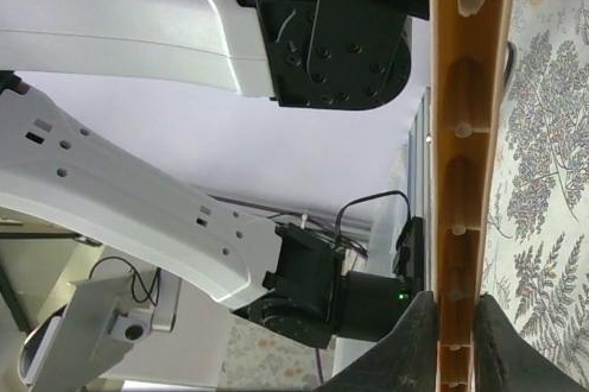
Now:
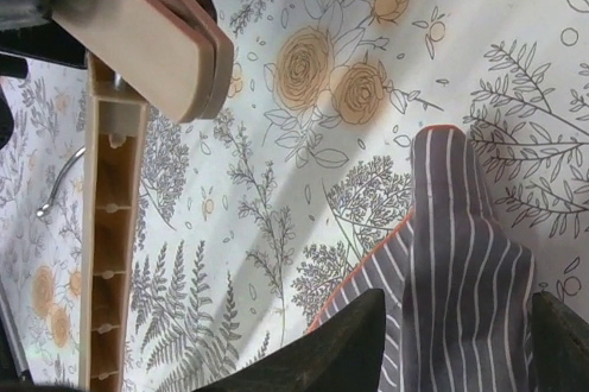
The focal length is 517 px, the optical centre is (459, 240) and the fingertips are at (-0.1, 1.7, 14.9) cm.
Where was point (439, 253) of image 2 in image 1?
out of view
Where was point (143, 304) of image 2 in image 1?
[527, 294]
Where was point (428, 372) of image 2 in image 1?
out of view
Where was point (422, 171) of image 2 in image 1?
out of view
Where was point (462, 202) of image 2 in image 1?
out of view
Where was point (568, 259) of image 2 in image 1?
out of view
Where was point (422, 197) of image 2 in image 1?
out of view
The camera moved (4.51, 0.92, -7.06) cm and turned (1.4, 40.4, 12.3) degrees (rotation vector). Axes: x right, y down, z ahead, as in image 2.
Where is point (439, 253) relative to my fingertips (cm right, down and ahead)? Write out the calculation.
Same point in image 1: out of view, so can't triangulate
Depth by eye ≈ 15.6 cm
Right of the camera = (x - centre x) · depth / focal length = (439 - 459) · 15.6 / 517 = -0.6 cm
Down from the camera = (y - centre y) · depth / focal length = (253 - 240) · 15.6 / 517 = 0.4 cm
From the fingertips = (right, down, depth) - fingertips = (-0.6, 0.4, 15.6) - (-0.1, 1.7, 14.9) = (-0.5, -1.3, 0.7) cm
Between the fingers? maybe
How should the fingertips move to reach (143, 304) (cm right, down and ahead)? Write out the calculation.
Same point in image 1: (527, 294)
Lens distortion: small
Corrected for the turn = (527, 294) rotated by (-1.4, -40.4, -12.3) degrees = (143, 344)
Parallax in y = 344 - 304 = 40 px
Pixels from centre = 344 - 240 = 104 px
Depth = (focal length · move down - pixels from centre · move ahead) / parallax = (517 · 0.92 - 104 · (-7.06)) / 40 = (475.64 - (-734.24)) / 40 = 1209.88 / 40 = 30.2 cm
Right of the camera ≈ -18.7 cm
Down from the camera ≈ 3.8 cm
From the fingertips = (right, down, depth) - fingertips = (-18.7, 3.8, 30.2) - (-0.1, 1.7, 14.9) = (-18.6, 2.1, 15.3) cm
Between the fingers? no
